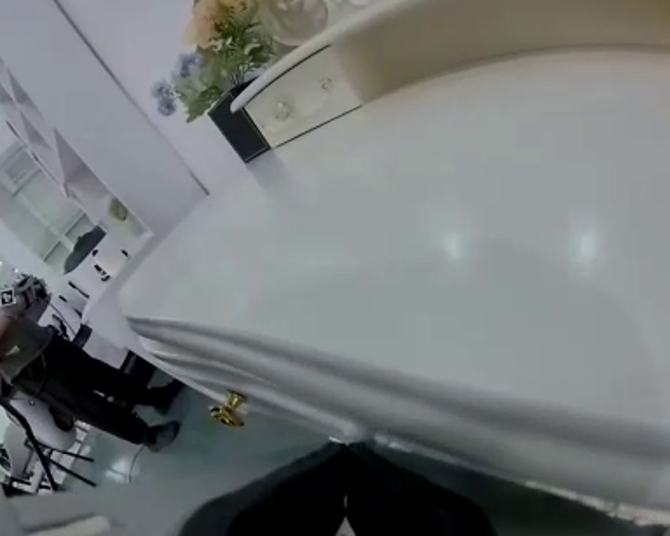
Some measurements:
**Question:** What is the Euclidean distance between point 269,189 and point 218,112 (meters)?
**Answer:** 0.340 metres

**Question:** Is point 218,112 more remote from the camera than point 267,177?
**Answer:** Yes

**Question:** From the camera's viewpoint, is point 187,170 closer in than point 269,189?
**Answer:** No

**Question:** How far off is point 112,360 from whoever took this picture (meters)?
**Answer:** 1.110 metres

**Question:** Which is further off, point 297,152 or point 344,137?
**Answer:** Point 297,152

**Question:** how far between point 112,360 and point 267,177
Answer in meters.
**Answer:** 1.494 metres

